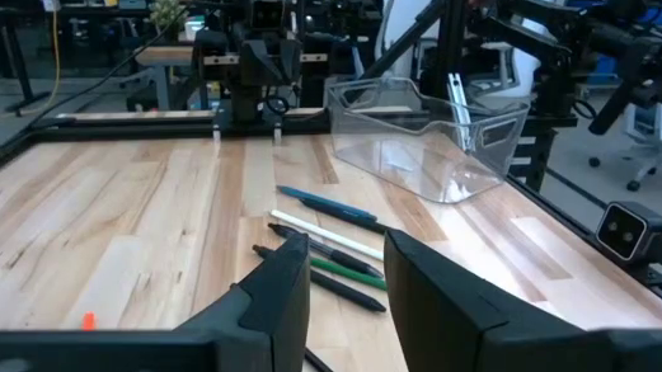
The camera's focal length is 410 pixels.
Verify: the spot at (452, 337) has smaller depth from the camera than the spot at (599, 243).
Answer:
yep
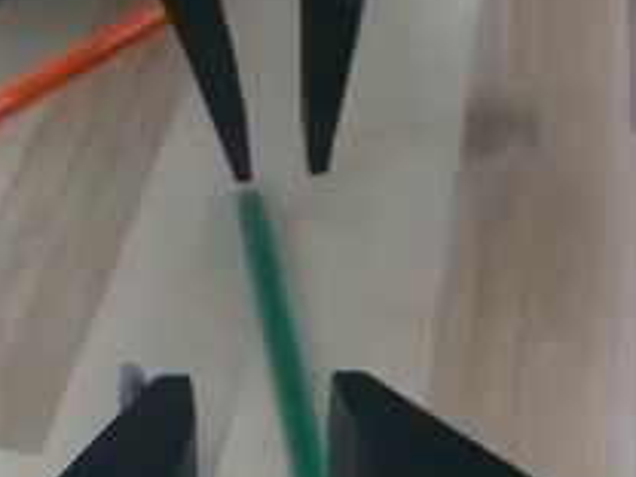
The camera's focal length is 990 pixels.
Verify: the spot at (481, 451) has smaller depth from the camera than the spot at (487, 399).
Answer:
yep
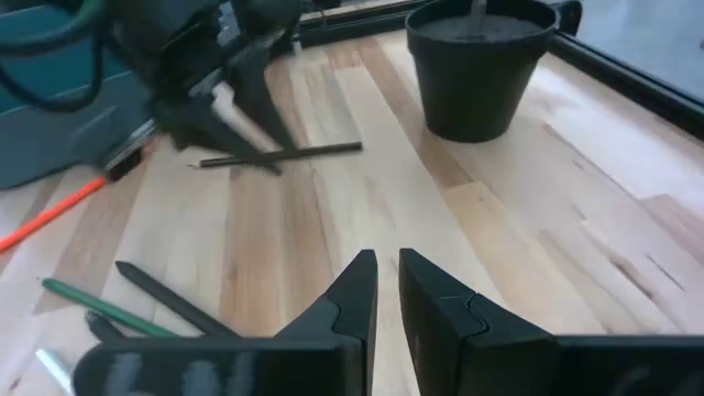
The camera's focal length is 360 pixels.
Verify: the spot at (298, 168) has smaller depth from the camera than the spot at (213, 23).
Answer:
nope
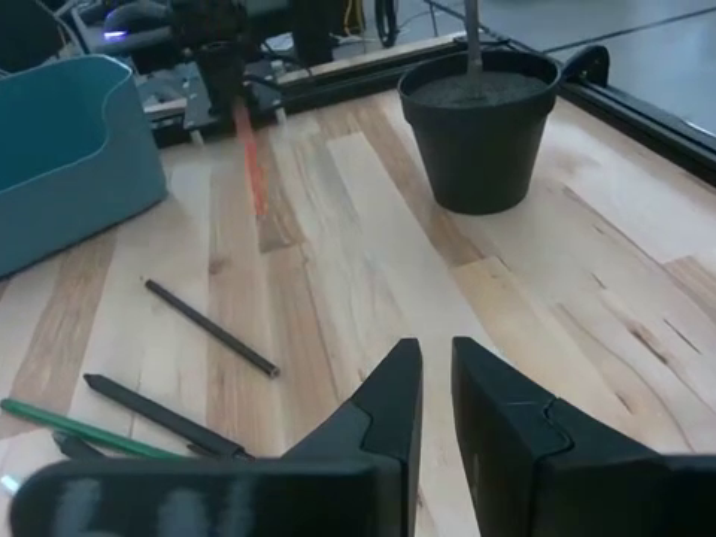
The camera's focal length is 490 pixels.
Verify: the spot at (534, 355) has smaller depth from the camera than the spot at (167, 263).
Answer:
yep
